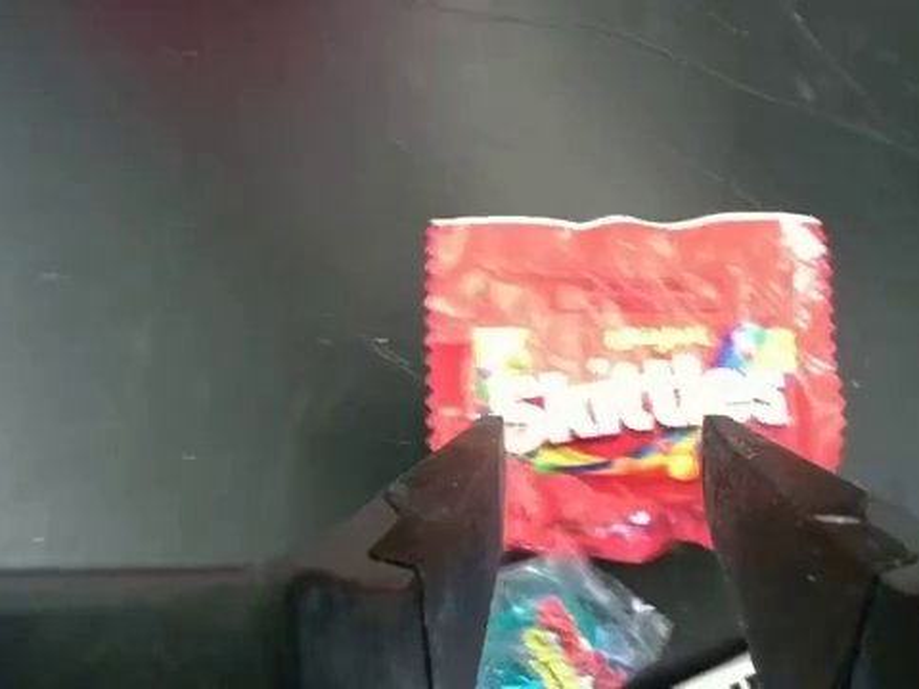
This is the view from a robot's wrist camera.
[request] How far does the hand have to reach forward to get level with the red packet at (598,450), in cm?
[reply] 1.1 cm
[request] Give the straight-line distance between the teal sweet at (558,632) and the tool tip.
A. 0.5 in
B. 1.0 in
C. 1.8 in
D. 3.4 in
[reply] C. 1.8 in
